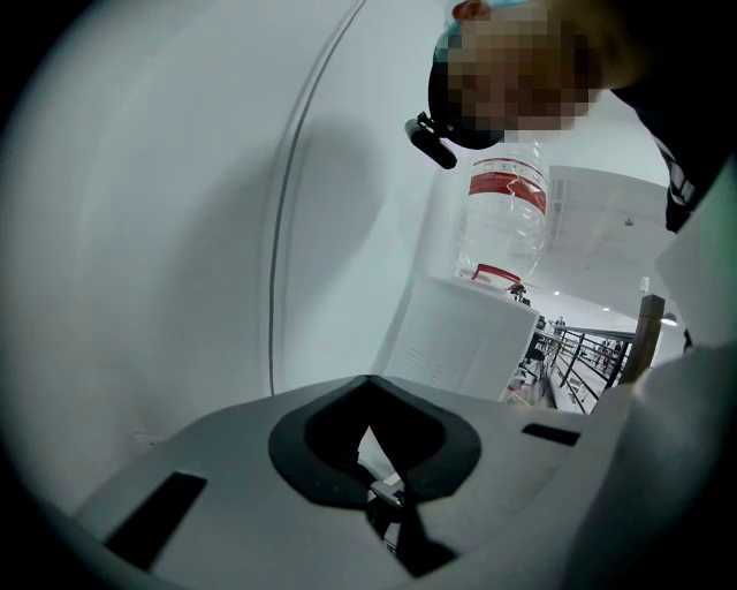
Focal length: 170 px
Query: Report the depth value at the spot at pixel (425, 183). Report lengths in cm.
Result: 37.6 cm
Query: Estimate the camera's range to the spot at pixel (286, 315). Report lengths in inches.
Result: 10.5 in
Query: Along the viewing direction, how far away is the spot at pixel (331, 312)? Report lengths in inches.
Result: 12.6 in
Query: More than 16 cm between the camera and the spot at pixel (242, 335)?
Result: Yes
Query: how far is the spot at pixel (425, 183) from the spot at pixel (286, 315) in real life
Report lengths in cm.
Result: 42.4 cm
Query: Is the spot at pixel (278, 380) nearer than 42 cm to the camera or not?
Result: Yes
